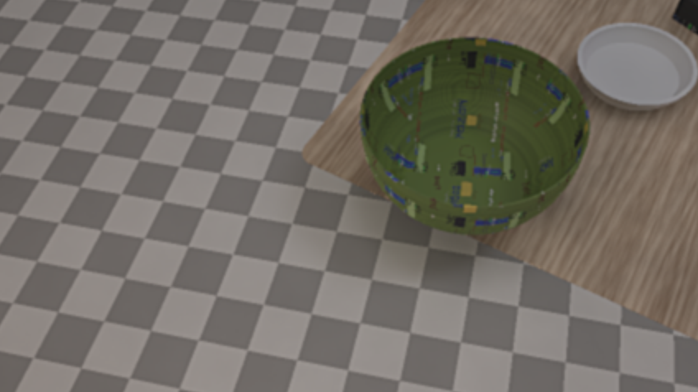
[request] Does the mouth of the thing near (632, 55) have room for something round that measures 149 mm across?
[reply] No.
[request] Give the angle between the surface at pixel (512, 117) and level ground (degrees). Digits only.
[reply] 54
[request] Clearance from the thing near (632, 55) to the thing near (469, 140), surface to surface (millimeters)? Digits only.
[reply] 59
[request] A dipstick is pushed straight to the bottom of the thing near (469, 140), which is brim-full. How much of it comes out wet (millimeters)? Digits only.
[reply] 58
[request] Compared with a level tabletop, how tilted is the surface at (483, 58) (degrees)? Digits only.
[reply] 83
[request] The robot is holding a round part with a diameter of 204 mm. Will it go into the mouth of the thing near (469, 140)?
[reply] No.
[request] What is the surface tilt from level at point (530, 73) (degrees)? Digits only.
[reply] 83
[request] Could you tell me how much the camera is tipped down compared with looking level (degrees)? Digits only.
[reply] 53
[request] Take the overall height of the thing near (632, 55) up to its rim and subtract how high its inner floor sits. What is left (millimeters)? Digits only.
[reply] 11
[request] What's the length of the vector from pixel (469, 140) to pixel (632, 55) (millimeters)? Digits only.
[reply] 149
